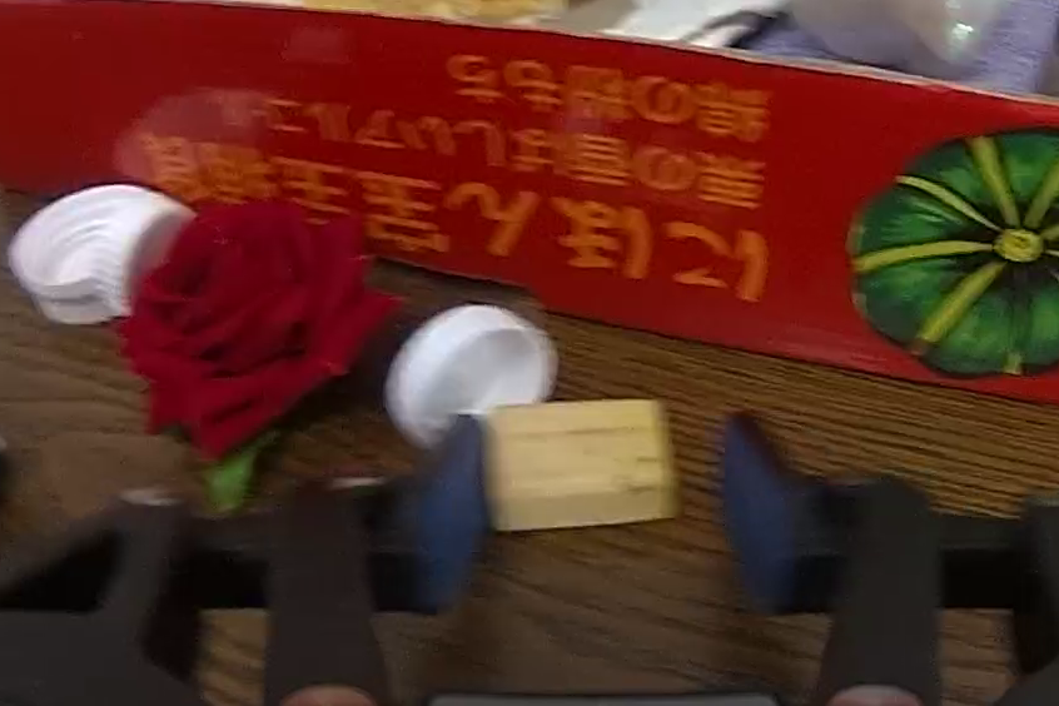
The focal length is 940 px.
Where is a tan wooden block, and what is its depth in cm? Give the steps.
Location: (587, 461)
Edges: (577, 402), (585, 529)
Size in pixels = √((585 - 577)² + (529 - 402)²) = 127 px
Actual size ≈ 2.3 cm
Distance from the camera = focal length × actual size / size in pixels = 940 × 2.3 / 127 = 17.0 cm
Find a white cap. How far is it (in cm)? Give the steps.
Location: (475, 367)
Edges: (383, 400), (546, 334)
Size in pixels = √((546 - 383)² + (400 - 334)²) = 176 px
Actual size ≈ 3.2 cm
Distance from the camera = focal length × actual size / size in pixels = 940 × 3.2 / 176 = 17.1 cm
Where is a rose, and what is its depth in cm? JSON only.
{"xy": [249, 317], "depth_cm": 16.4}
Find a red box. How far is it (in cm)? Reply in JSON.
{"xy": [481, 167], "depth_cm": 18.5}
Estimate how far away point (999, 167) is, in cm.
15.0
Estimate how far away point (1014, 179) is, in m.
0.151
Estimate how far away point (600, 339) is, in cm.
20.0
